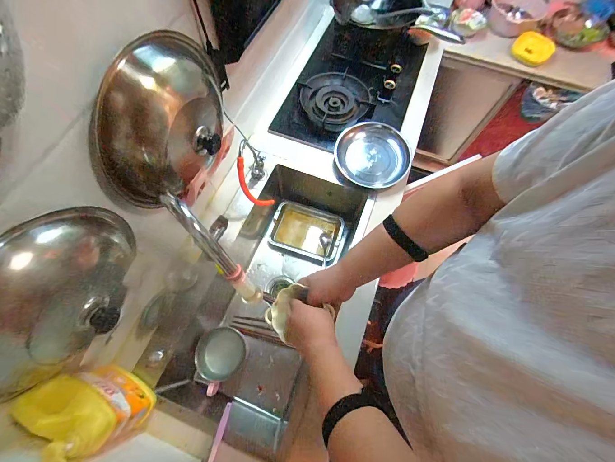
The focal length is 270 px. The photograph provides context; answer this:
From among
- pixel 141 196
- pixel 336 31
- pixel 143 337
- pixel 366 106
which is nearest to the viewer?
pixel 141 196

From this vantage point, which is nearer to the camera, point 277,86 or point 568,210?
point 568,210

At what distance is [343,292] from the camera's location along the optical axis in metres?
0.510

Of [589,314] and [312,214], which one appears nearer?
[589,314]

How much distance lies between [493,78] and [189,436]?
175.9 cm

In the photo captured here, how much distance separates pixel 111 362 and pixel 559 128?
0.858m

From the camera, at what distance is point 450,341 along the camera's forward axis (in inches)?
11.84

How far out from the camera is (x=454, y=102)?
1.403 meters

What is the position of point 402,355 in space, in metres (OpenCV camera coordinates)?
(0.151, 0.198, 0.428)

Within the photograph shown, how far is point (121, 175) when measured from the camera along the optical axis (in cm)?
48.4

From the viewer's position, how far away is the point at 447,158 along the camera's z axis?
1694mm

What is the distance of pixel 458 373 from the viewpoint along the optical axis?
0.279 meters

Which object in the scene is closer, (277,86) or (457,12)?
(457,12)

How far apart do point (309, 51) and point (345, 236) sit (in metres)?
1.071

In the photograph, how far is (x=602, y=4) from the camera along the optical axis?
128.6cm

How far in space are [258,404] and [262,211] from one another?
1.954 ft

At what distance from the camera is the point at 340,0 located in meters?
1.055

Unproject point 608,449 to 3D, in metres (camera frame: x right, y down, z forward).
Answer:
(0.174, 0.126, 0.156)

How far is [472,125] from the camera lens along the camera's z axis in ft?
4.924

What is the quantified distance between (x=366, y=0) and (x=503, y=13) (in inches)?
26.72

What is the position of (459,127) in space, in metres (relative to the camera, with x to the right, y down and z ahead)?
(0.860, -0.585, 1.520)

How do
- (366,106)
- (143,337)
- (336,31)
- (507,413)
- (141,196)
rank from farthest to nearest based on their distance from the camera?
(336,31) > (366,106) > (143,337) > (141,196) > (507,413)

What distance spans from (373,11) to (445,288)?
1204 mm
